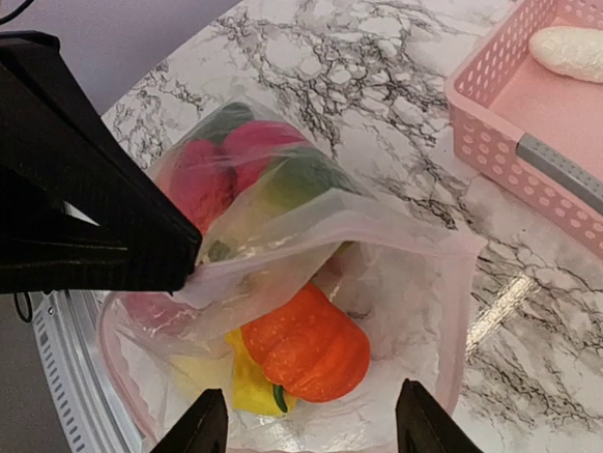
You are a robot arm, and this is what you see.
The direct distance between the surface at (94, 33) and the surface at (401, 378) works out to 631 millimetres.
Of the two, the surface at (317, 414) and the surface at (199, 296), the farther is the surface at (317, 414).
A straight line from the surface at (280, 91) to the surface at (316, 76) would be 44 millimetres long.
